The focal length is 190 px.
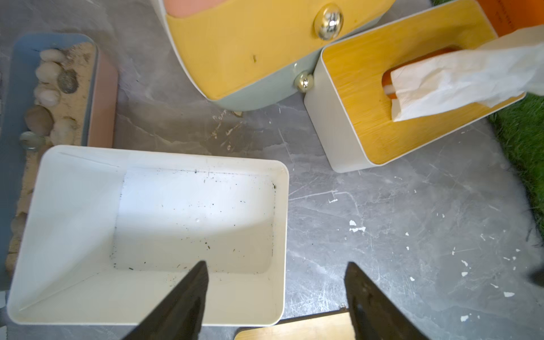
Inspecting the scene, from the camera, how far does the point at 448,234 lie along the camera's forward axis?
27.5 cm

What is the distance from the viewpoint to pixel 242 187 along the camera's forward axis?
0.260 m

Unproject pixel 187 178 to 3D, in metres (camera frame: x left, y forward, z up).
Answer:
(0.116, 0.256, -0.018)

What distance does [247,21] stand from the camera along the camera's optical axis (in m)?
0.119

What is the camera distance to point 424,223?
0.275 meters

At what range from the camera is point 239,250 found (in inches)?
9.77

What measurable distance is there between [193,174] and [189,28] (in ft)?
0.603

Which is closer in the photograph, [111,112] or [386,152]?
[386,152]

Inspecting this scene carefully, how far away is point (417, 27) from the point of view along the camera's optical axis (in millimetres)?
209

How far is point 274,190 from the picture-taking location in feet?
0.861

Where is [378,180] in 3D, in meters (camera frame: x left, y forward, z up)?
(-0.153, 0.278, -0.022)

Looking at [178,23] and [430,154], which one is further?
[430,154]

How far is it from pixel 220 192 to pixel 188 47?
175 mm

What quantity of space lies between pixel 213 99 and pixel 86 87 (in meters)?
0.178

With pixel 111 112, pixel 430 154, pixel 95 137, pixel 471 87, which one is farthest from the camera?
pixel 430 154

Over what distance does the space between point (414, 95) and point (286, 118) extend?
0.507 ft

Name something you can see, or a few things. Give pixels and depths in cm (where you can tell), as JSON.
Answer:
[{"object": "wooden lid", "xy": [353, 88], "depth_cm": 19.3}, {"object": "empty white tissue box", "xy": [282, 235]}, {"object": "pebble tray", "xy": [59, 88], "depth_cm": 23.0}]

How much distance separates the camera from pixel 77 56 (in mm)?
233
